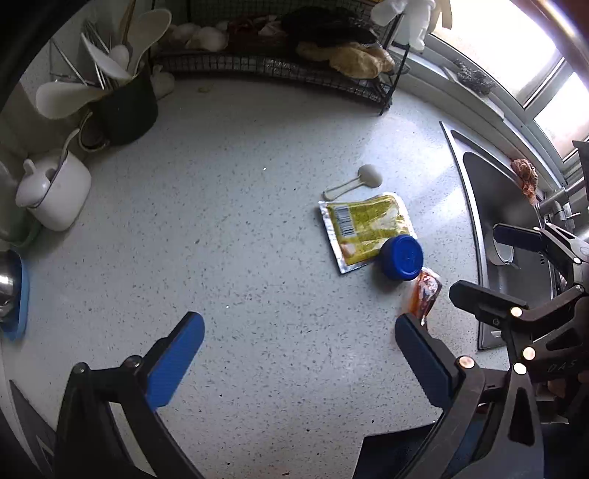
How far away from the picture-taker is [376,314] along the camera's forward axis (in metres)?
0.186

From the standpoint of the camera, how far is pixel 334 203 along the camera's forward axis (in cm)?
20.8

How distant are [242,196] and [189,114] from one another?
155 mm

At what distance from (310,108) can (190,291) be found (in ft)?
0.867

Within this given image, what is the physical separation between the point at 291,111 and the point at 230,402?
0.323m

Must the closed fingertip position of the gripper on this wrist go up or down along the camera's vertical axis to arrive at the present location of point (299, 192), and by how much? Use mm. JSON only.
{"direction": "up", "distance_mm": 87}

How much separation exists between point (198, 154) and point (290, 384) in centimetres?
23.8

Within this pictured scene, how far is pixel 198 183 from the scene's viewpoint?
0.201m

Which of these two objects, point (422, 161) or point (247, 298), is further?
point (422, 161)

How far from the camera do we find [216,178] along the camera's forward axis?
0.676ft

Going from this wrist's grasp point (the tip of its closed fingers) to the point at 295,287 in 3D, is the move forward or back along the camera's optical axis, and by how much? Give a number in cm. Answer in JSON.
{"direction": "forward", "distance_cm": 5.3}

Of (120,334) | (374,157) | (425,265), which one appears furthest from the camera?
(374,157)

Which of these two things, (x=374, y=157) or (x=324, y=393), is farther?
(x=374, y=157)

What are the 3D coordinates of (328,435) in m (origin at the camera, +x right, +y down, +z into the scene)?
(0.028, 0.163, 0.143)

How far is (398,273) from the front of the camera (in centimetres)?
18.1

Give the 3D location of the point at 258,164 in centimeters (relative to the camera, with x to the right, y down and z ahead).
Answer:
(-3.8, -8.3, 21.8)

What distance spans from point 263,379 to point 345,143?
262 millimetres

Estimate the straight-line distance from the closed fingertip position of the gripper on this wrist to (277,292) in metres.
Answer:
0.052

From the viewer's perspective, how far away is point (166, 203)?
19.0cm

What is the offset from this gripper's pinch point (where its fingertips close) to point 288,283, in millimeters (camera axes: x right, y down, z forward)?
(-7, -5, 53)

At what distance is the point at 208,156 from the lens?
213mm

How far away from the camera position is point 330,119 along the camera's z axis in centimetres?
26.0

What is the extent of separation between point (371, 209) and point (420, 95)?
354 millimetres

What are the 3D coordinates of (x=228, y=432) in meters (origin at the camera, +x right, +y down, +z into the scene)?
(-0.056, 0.152, 0.133)

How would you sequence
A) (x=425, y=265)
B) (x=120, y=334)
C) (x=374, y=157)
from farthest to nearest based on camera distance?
(x=374, y=157) > (x=425, y=265) > (x=120, y=334)

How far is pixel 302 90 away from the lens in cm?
27.7

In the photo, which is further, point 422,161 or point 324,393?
point 422,161
